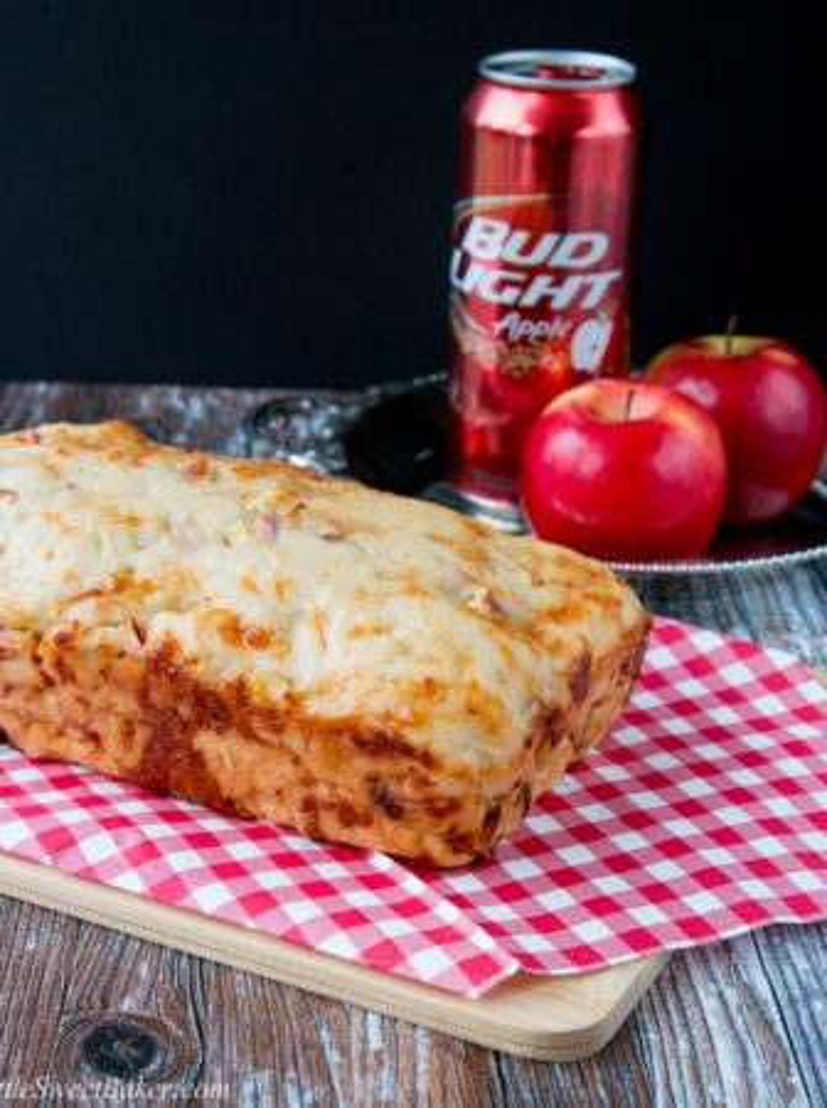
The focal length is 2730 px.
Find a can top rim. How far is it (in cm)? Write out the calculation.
Pixel: (557, 60)
Edges: (478, 67), (636, 72)
Size in the image = sqrt((636 - 478)^2 + (72 - 67)^2) = 158 px
Actual size ≈ 5.6 cm
Distance = focal length * actual size / size in the image = 2730 * 5.6 / 158 = 96.8 cm
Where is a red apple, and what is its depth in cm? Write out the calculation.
Pixel: (623, 473)
Edges: (523, 456), (724, 488)
Size in the image = sqrt((724 - 523)^2 + (488 - 456)^2) = 204 px
Actual size ≈ 7.0 cm
Distance = focal length * actual size / size in the image = 2730 * 7.0 / 204 = 93.7 cm
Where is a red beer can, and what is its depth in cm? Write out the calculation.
Pixel: (535, 252)
Edges: (495, 513), (569, 55)
Size in the image = sqrt((569 - 495)^2 + (513 - 55)^2) = 464 px
Actual size ≈ 16.4 cm
Distance = focal length * actual size / size in the image = 2730 * 16.4 / 464 = 96.5 cm
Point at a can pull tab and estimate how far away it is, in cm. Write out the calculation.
Pixel: (569, 72)
Edges: (532, 72), (604, 75)
Size in the image = sqrt((604 - 532)^2 + (75 - 72)^2) = 72 px
Actual size ≈ 2.5 cm
Distance = focal length * actual size / size in the image = 2730 * 2.5 / 72 = 94.8 cm
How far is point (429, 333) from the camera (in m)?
1.166
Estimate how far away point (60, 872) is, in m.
0.746
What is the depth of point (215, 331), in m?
1.175
